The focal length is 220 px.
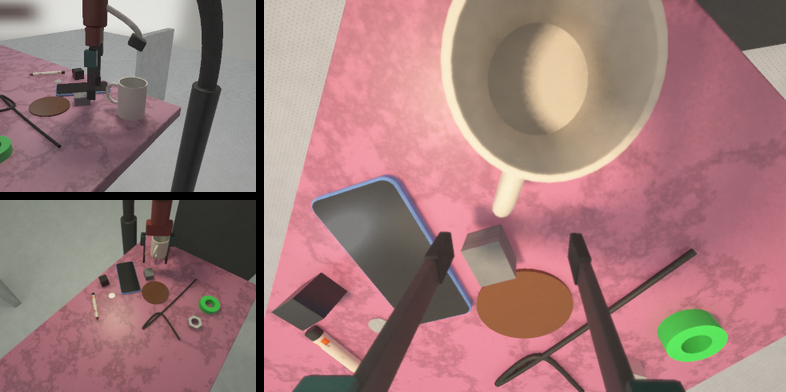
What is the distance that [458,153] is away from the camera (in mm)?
168

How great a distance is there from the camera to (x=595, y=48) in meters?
0.12

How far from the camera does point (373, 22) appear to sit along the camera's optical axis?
13.4 centimetres

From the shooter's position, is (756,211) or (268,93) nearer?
(756,211)

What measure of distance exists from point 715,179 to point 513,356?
28.8 cm

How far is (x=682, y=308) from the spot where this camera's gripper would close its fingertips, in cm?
22.3

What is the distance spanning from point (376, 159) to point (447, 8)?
0.11m

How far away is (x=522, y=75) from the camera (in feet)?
0.47

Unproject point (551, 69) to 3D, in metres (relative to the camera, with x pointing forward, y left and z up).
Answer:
(0.141, -0.017, 0.080)

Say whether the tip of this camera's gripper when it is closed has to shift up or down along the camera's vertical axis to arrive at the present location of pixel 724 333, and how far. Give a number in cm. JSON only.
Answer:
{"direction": "down", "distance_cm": 11.1}

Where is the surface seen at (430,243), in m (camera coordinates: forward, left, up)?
(0.193, 0.082, -0.041)

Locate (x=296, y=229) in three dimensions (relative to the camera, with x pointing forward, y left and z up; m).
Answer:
(0.196, 0.200, -0.029)

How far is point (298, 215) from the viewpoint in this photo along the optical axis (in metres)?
0.19

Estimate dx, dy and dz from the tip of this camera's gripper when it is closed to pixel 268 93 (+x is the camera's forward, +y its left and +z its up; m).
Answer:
(0.804, 1.084, 0.469)

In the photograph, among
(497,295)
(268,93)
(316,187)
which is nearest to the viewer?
(316,187)

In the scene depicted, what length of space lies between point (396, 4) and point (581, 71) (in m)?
0.12

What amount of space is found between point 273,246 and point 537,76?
6.249 ft

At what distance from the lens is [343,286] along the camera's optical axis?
0.23 metres

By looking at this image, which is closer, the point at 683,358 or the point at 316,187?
the point at 316,187

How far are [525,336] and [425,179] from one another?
20.5 cm

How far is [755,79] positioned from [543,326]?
27.7cm

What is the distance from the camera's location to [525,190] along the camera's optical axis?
182mm

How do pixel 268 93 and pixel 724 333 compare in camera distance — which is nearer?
pixel 724 333

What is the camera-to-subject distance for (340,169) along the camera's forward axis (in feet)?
0.57

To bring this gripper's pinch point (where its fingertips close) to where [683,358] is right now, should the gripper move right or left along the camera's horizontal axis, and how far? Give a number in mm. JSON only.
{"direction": "right", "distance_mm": 188}

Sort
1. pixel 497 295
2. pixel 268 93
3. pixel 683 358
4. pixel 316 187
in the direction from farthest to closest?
pixel 268 93 → pixel 683 358 → pixel 497 295 → pixel 316 187

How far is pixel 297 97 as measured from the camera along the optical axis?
961mm
